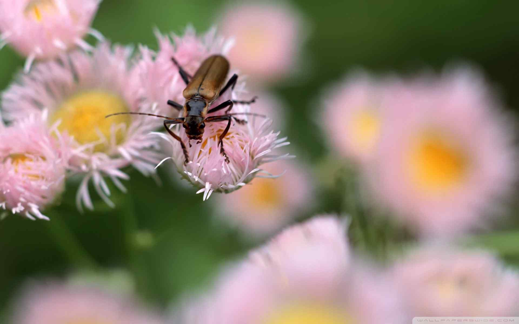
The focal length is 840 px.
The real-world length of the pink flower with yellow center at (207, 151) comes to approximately 1.7 cm.
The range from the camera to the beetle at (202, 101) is 9.1 cm.
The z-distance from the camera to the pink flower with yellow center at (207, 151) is 7.9 cm.
